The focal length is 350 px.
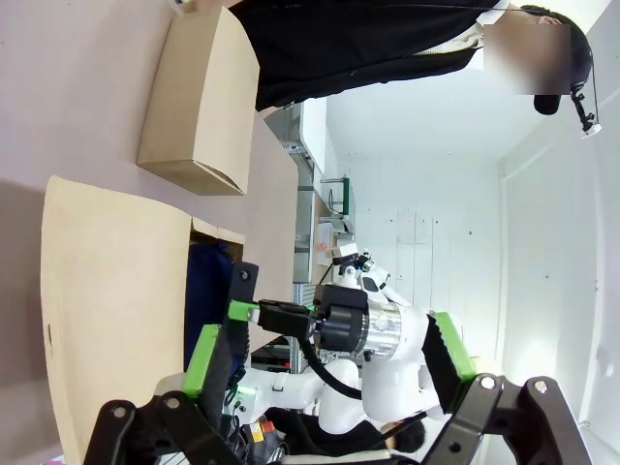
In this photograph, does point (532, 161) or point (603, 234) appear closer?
point (603, 234)

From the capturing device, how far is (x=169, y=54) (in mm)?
415

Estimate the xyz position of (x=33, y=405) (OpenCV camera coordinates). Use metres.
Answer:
(-0.270, 0.164, 0.237)

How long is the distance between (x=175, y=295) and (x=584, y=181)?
109.54 inches

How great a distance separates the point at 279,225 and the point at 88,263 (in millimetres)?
832

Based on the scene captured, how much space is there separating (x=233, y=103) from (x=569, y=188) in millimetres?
2774

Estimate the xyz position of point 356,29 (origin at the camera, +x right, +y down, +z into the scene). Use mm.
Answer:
(96, -435, 642)

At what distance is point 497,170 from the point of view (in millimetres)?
3339

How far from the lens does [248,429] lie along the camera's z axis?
1018mm

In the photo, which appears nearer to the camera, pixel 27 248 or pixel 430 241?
pixel 27 248

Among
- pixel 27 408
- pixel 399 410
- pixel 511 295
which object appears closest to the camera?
pixel 27 408

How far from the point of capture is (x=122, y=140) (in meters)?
0.380

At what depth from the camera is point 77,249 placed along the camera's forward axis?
231 mm

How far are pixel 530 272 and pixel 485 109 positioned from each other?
1.510 meters

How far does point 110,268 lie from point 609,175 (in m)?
2.669

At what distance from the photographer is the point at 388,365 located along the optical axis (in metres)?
0.474

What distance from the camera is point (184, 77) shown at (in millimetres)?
401

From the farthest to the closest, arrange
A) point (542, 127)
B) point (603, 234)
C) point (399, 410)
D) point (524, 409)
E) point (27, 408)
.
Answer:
point (542, 127)
point (603, 234)
point (399, 410)
point (27, 408)
point (524, 409)

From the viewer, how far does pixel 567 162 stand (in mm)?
2242

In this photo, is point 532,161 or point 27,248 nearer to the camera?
point 27,248

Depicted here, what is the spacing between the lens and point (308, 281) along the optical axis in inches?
88.23

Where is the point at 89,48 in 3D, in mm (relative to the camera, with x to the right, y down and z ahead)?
(-245, -210, 295)

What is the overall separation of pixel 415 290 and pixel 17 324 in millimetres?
3366
